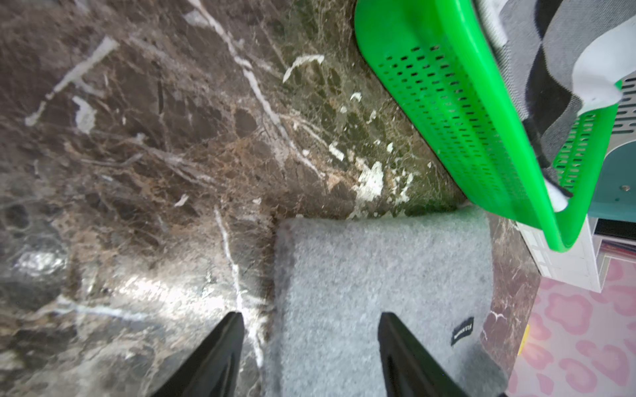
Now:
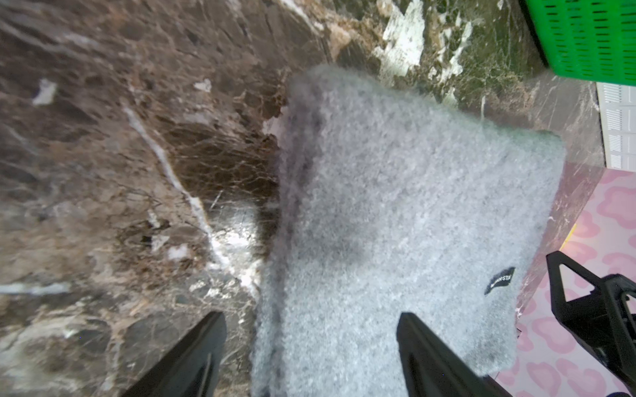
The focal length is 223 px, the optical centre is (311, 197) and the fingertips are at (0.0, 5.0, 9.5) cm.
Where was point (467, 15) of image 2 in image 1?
[409, 170]
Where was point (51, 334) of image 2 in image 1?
[118, 354]
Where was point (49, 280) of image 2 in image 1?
[136, 310]
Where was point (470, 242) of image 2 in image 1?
[420, 307]
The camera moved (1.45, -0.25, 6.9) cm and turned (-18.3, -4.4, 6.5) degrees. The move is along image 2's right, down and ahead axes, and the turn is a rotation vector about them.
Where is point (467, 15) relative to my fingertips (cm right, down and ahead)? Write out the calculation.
In image 1: (409, 170)
Lens distortion: small, but non-square pixels can throw off triangulation
Depth by eye ~ 15.0 cm
Right of the camera ~ 10.5 cm
Down from the camera ~ -11.5 cm
Offset = (right, down, depth) - fingertips = (10.5, -11.5, 15.0) - (0.0, 5.0, 9.5) = (10.5, -16.5, 5.5) cm
Would the fingertips close on that exact spot? no
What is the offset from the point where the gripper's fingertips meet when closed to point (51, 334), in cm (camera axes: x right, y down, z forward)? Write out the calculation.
In image 1: (118, 354)
Lens distortion: small
Without the rotation = (118, 354) rotated by (18.3, 4.4, -6.5) degrees = (183, 274)
Disparity in x = 183 - 51 = 132 px
Pixels from centre = 183 - 311 = -128 px
Depth = (focal length * move right - pixels from centre * move ahead) / disparity = (223 * 1.45 - (-128) * 6.9) / 132 = (323.35 - (-883.2)) / 132 = 1206.55 / 132 = 9.1 cm
Right of the camera ~ -10.7 cm
Down from the camera ~ 5.3 cm
Offset = (right, down, depth) - fingertips = (-10.7, 5.3, 9.1) - (0.0, 5.0, 9.5) = (-10.7, 0.3, -0.4) cm
Would the fingertips close on that exact spot? no
